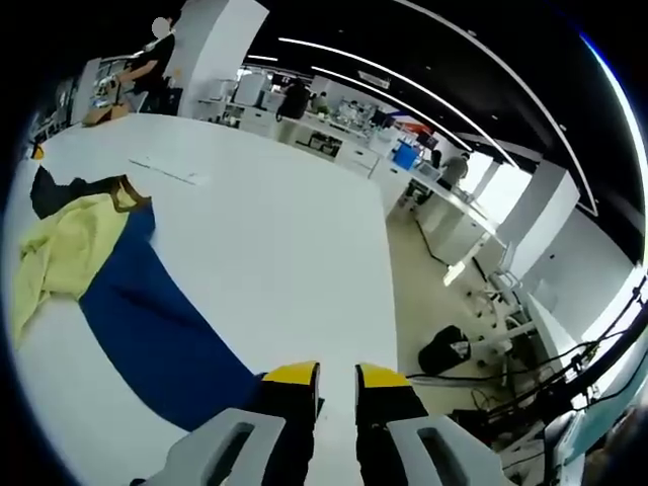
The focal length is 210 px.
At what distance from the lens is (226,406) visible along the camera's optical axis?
0.466ft

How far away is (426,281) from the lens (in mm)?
2084

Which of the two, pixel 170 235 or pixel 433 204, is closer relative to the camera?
pixel 170 235

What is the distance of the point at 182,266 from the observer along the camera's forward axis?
228 millimetres

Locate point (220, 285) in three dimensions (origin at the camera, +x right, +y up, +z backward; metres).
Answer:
(-0.138, -0.028, -0.238)

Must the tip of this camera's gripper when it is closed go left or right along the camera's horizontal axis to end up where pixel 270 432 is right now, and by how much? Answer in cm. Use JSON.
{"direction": "left", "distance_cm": 3.0}

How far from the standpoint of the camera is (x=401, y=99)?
453.1 cm

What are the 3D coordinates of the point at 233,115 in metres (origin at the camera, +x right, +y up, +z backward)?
(-1.382, 2.043, -2.247)

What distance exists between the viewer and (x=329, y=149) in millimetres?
4259

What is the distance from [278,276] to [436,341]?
1240 mm

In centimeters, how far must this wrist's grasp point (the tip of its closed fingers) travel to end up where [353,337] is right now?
14.6

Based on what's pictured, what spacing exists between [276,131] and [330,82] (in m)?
4.482

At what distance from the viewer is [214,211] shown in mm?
330

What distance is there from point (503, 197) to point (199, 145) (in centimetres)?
506.3

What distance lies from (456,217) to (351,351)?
2654 millimetres

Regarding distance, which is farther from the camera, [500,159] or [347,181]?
[500,159]

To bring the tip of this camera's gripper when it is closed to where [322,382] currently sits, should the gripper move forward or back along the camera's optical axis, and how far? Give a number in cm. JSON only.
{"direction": "forward", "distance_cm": 7.6}

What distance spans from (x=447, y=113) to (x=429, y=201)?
3568 millimetres

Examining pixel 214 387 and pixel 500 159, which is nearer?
pixel 214 387

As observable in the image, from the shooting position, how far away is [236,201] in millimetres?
377

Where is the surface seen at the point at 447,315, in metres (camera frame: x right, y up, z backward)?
(1.094, -0.510, -1.798)

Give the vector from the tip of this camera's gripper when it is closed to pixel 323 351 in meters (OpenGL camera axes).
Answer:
(-0.022, -0.049, -0.106)

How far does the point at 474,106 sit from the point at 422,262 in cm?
376.9

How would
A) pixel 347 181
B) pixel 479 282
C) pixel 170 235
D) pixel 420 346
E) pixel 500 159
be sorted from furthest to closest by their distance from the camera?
pixel 500 159
pixel 479 282
pixel 420 346
pixel 347 181
pixel 170 235

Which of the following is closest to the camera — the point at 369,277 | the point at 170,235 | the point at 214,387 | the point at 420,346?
the point at 214,387

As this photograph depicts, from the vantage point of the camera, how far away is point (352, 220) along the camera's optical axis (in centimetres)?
51.4

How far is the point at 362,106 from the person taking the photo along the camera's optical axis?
4817 millimetres
